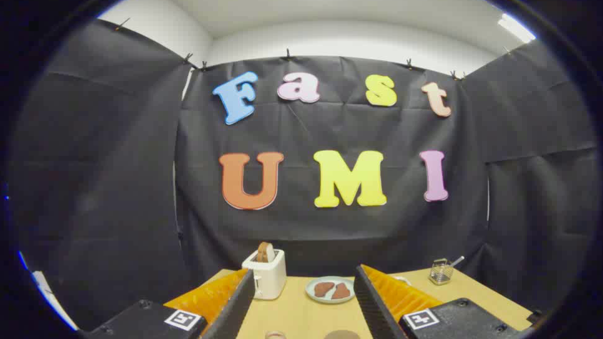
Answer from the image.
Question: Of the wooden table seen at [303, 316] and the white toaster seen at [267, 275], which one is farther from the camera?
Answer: the white toaster

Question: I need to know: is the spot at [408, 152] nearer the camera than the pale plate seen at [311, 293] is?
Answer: no

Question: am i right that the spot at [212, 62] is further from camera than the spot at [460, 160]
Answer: yes

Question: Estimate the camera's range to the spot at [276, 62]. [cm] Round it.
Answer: about 108 cm

